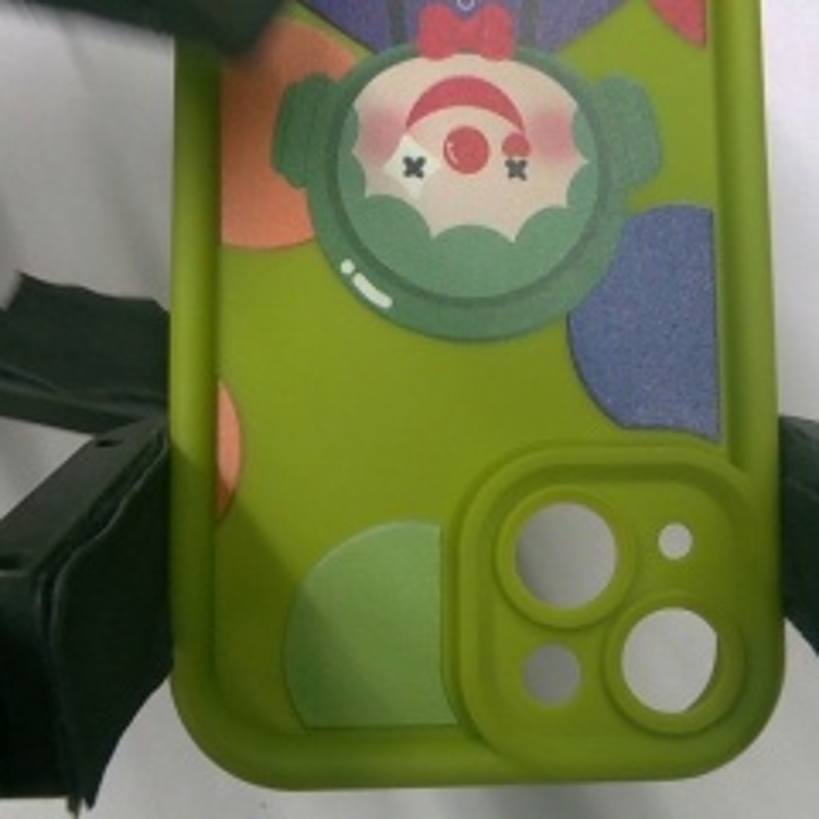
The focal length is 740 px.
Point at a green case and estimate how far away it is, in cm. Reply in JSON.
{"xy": [472, 414], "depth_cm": 8.1}
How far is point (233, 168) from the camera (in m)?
0.082
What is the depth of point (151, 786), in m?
0.156
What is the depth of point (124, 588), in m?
0.069
